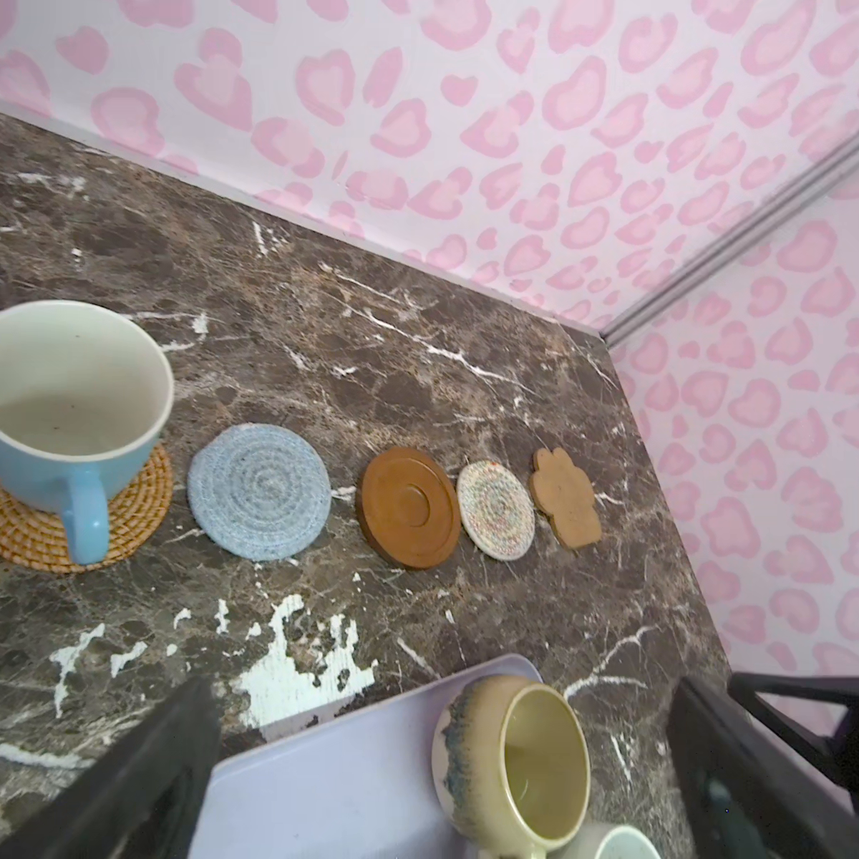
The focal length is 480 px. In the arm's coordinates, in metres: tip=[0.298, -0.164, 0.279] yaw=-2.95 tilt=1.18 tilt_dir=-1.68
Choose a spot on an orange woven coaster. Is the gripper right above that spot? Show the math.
Orange woven coaster: at (24, 535)
Going straight down, the gripper lands at: (155, 765)
Error right in the image ≈ -0.102 m
Error up in the image ≈ 0.102 m
Image right, in the arm's axes = (cos(yaw), sin(yaw)) = (cos(-2.95), sin(-2.95)) = (-0.982, -0.190)
Image up, in the arm's axes = (-sin(yaw), cos(yaw)) = (0.190, -0.982)
Move = error right × image right + error up × image up = -0.102 × (-0.982, -0.190) + 0.102 × (0.190, -0.982) = (0.120, -0.081) m
Target = tip + move = (0.298, -0.164) + (0.120, -0.081) = (0.418, -0.245) m
Length of the move = √(0.120² + (-0.081)²) = 0.145 m
Lined up (within 0.02 m)? 0.145 ≥ 0.02, so no
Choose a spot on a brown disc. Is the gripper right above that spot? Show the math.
Brown disc: at (406, 499)
Going straight down, the gripper lands at: (155, 765)
Error right in the image ≈ 0.151 m
Error up in the image ≈ 0.197 m
Image right, in the arm's axes = (cos(yaw), sin(yaw)) = (cos(-2.95), sin(-2.95)) = (-0.982, -0.190)
Image up, in the arm's axes = (-sin(yaw), cos(yaw)) = (0.190, -0.982)
Move = error right × image right + error up × image up = 0.151 × (-0.982, -0.190) + 0.197 × (0.190, -0.982) = (-0.111, -0.222) m
Target = tip + move = (0.298, -0.164) + (-0.111, -0.222) = (0.187, -0.386) m
Length of the move = √((-0.111)² + (-0.222)²) = 0.248 m
Lined up (within 0.02 m)? 0.248 ≥ 0.02, so no
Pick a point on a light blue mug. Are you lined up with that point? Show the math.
Light blue mug: at (67, 383)
Going straight down, the gripper lands at: (155, 765)
Error right in the image ≈ -0.110 m
Error up in the image ≈ 0.170 m
Image right, in the arm's axes = (cos(yaw), sin(yaw)) = (cos(-2.95), sin(-2.95)) = (-0.982, -0.190)
Image up, in the arm's axes = (-sin(yaw), cos(yaw)) = (0.190, -0.982)
Move = error right × image right + error up × image up = -0.110 × (-0.982, -0.190) + 0.170 × (0.190, -0.982) = (0.140, -0.146) m
Target = tip + move = (0.298, -0.164) + (0.140, -0.146) = (0.438, -0.310) m
Length of the move = √(0.140² + (-0.146)²) = 0.202 m
Lined up (within 0.02 m)? 0.202 ≥ 0.02, so no
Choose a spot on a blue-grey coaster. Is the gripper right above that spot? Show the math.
Blue-grey coaster: at (258, 475)
Going straight down, the gripper lands at: (155, 765)
Error right in the image ≈ 0.017 m
Error up in the image ≈ 0.177 m
Image right, in the arm's axes = (cos(yaw), sin(yaw)) = (cos(-2.95), sin(-2.95)) = (-0.982, -0.190)
Image up, in the arm's axes = (-sin(yaw), cos(yaw)) = (0.190, -0.982)
Move = error right × image right + error up × image up = 0.017 × (-0.982, -0.190) + 0.177 × (0.190, -0.982) = (0.017, -0.177) m
Target = tip + move = (0.298, -0.164) + (0.017, -0.177) = (0.315, -0.341) m
Length of the move = √(0.017² + (-0.177)²) = 0.178 m
Lined up (within 0.02 m)? 0.178 ≥ 0.02, so no
